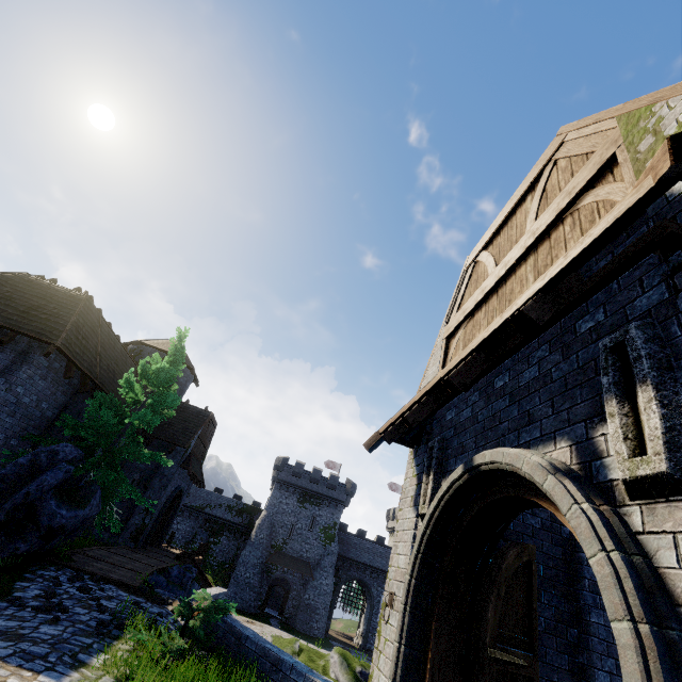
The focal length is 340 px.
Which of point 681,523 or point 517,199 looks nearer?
point 681,523

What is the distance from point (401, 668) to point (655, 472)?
3916mm

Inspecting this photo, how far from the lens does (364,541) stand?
1861 inches

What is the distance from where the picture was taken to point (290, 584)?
134ft

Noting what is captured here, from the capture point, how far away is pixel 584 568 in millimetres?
5777

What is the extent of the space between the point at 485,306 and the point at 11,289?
1799cm

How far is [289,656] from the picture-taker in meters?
7.16

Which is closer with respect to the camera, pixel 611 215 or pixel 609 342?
pixel 611 215

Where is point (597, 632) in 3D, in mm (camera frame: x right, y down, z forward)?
(3984, 4531, 5301)

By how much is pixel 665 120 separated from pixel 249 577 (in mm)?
48841

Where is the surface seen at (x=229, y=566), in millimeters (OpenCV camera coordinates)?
(-14052, 28441, 43031)

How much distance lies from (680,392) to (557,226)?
3.20 metres

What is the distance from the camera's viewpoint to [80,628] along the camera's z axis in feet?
22.6

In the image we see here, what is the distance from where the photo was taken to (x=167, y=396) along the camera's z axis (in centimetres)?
1480

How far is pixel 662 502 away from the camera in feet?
7.14

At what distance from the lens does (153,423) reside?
1401cm

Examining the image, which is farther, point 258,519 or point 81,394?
point 258,519

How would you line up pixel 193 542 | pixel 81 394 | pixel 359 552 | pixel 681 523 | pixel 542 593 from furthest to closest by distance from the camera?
pixel 359 552 > pixel 193 542 > pixel 81 394 > pixel 542 593 > pixel 681 523

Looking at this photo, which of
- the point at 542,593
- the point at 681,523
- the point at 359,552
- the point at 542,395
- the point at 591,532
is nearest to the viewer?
the point at 681,523

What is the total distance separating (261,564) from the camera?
40.9 m

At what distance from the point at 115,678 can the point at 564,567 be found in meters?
7.68

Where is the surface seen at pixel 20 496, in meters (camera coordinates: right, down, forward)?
(-9.05, 4.38, 9.64)

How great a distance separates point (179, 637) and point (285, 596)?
4235 centimetres
